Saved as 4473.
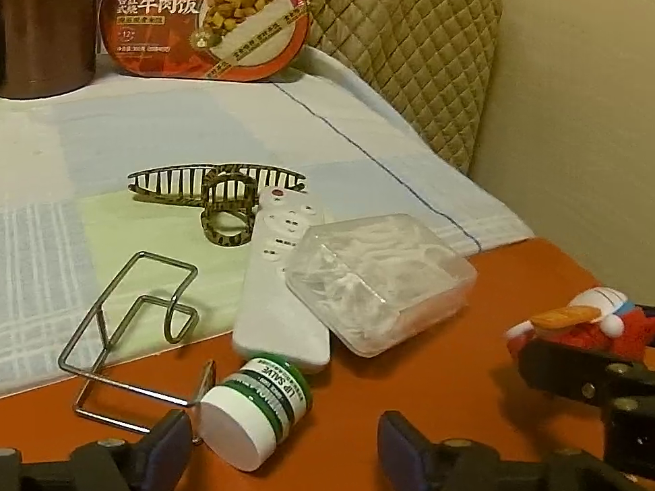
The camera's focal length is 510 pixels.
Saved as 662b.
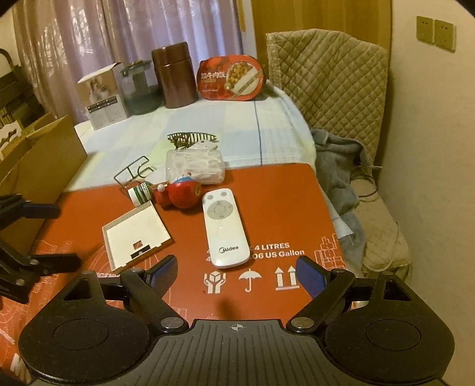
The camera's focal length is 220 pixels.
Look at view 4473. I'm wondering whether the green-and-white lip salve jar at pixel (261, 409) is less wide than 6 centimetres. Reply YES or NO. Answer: YES
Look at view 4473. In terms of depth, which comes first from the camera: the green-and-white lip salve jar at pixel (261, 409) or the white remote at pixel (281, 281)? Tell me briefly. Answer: The green-and-white lip salve jar is closer to the camera.
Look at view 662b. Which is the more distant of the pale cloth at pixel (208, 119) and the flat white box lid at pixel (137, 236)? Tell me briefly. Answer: The pale cloth.
